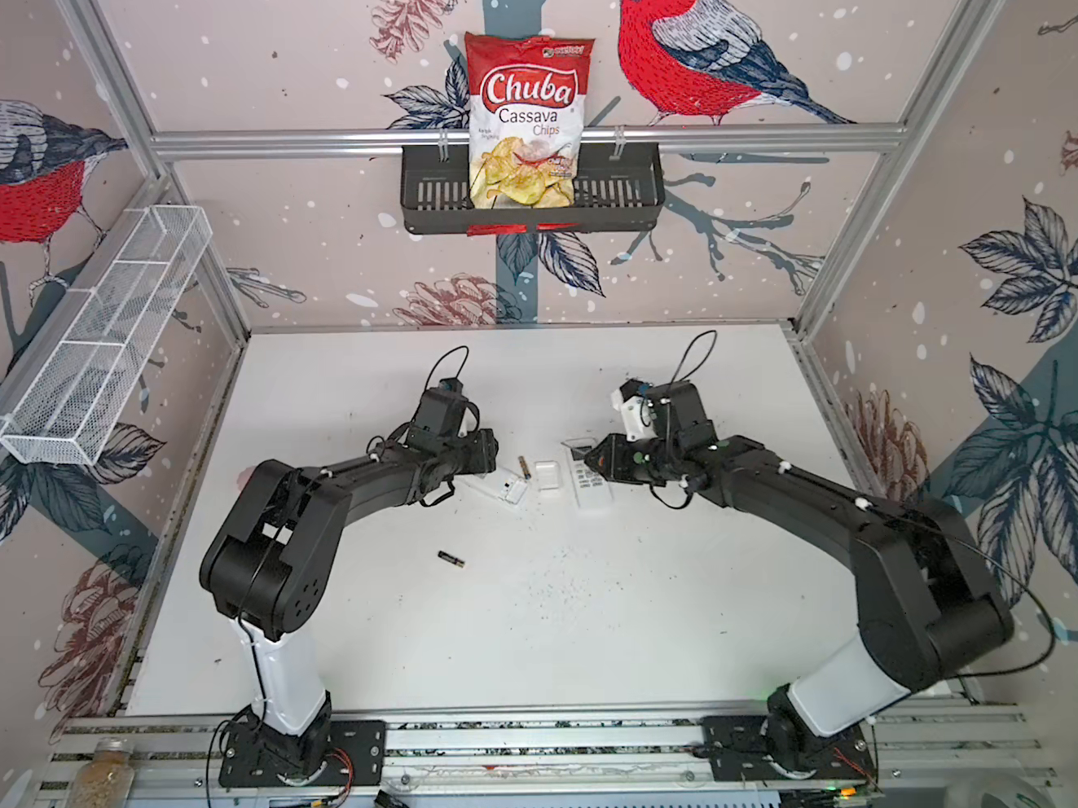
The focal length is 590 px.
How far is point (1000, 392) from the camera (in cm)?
78.4
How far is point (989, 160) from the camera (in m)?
0.772
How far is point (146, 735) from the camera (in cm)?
77.6
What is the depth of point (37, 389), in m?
0.684
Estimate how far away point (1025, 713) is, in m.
0.775
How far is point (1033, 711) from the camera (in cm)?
77.6
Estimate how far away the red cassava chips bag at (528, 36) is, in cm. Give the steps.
Real span ≈ 18.4 cm
Opposite edges: (464, 33), (593, 40)
Span in the image = sqrt((593 - 464)^2 + (40 - 33)^2) = 129 px
Distance = focal length * real span / span in the image = 590 * 18.4 / 129 = 84.2 cm
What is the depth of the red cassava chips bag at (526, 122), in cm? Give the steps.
Real span ≈ 16.6 cm
Opposite edges: (470, 122), (583, 122)
Span in the image = 583 - 470 = 113 px
Distance = focal length * real span / span in the image = 590 * 16.6 / 113 = 86.7 cm
